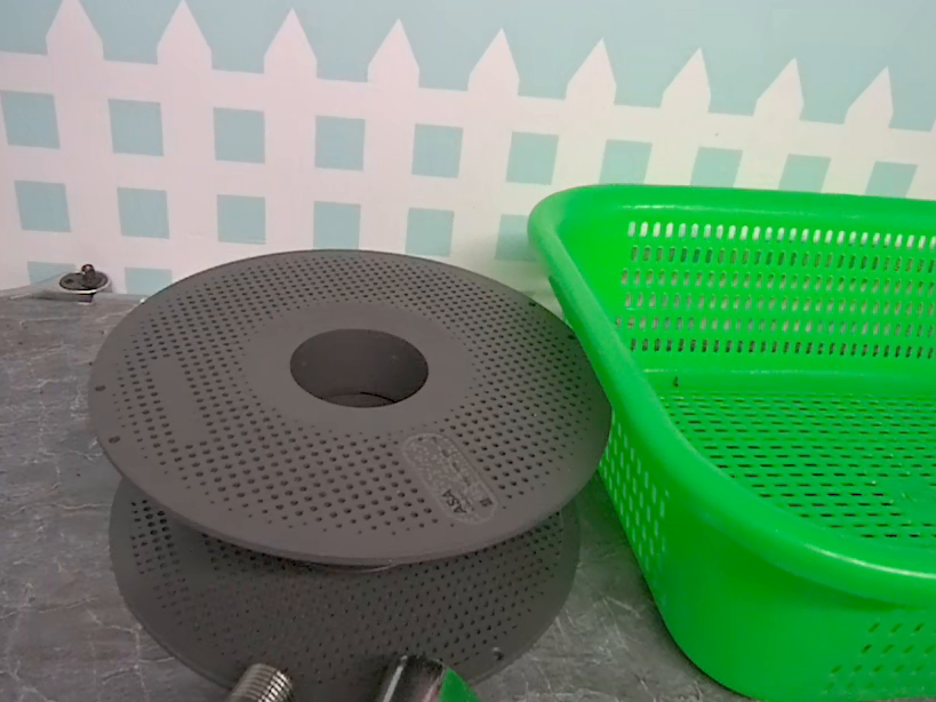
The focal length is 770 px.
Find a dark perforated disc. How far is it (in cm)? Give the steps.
Location: (238, 606)
Endpoints: (120, 591), (556, 613)
Size in the image = √((556 − 120)² + (613 − 591)²) = 437 px
Actual size ≈ 16.5 cm
Distance = focal length × actual size / size in the image = 770 × 16.5 / 437 = 29.1 cm
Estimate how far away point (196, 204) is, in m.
0.489
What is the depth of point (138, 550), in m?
0.302
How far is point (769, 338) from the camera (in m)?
0.455
